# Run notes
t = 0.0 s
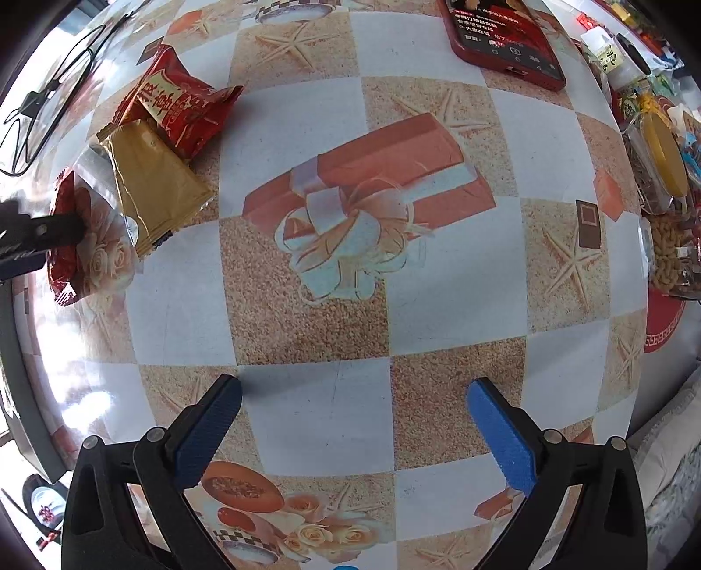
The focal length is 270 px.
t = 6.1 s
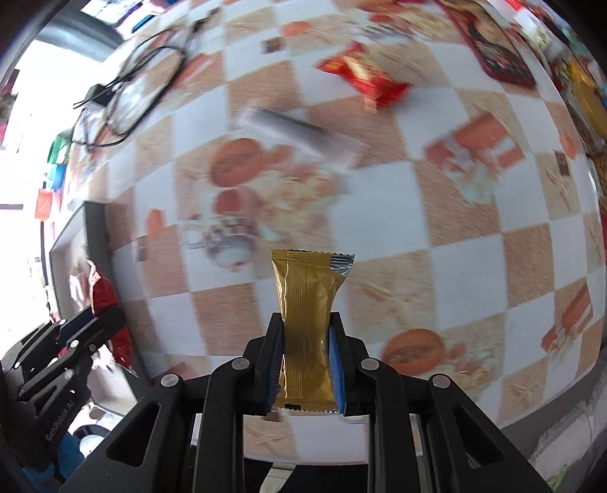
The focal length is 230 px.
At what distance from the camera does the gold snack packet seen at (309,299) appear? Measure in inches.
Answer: around 4.3 inches
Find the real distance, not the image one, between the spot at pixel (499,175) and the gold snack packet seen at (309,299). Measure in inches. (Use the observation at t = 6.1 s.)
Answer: around 6.8 inches
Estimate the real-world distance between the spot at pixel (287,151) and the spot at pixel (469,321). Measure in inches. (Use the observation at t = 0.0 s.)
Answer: around 4.6 inches
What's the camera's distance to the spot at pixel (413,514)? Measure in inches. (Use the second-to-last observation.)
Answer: around 5.4 inches
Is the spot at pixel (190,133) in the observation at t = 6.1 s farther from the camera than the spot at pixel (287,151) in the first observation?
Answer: yes
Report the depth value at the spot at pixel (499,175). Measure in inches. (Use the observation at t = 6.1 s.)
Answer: around 5.1 inches
